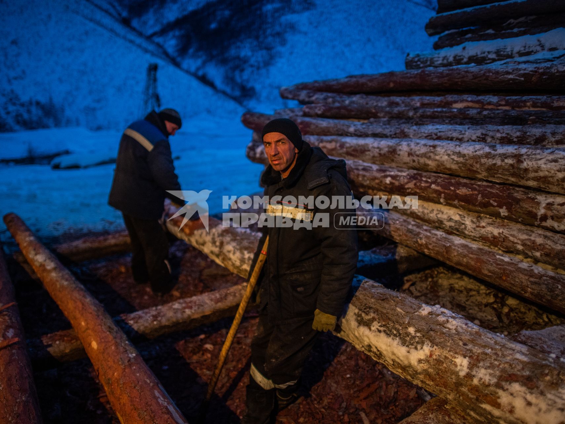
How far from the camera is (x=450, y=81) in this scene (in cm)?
499

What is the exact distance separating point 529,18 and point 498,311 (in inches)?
214

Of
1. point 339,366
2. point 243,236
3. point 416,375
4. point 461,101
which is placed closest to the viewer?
point 416,375

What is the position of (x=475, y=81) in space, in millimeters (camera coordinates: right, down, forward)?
(2879, -1938, 4657)

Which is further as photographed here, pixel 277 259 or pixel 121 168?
pixel 121 168

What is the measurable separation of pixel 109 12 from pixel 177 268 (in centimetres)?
2341

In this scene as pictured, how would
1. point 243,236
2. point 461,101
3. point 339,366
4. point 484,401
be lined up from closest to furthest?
1. point 484,401
2. point 339,366
3. point 243,236
4. point 461,101

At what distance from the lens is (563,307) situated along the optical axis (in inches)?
97.4

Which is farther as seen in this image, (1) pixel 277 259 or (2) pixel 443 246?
(2) pixel 443 246

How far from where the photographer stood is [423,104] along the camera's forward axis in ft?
16.8

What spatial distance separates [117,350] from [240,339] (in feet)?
4.60

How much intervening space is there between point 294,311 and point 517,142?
305 centimetres

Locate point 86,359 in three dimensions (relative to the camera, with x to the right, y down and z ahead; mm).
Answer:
(-1969, 1480, 3242)

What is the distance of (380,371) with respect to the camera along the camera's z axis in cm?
297

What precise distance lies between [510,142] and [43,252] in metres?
5.68

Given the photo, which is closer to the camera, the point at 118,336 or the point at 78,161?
the point at 118,336

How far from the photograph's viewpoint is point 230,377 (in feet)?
10.0

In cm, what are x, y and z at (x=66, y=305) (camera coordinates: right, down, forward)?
(-207, 90, 309)

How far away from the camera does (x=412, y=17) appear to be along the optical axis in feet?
89.4

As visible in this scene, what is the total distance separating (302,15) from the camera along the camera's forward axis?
25797 millimetres

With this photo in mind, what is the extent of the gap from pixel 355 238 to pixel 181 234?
10.3ft

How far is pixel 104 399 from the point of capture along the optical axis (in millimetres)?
2787

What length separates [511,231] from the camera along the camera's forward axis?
2.97 m
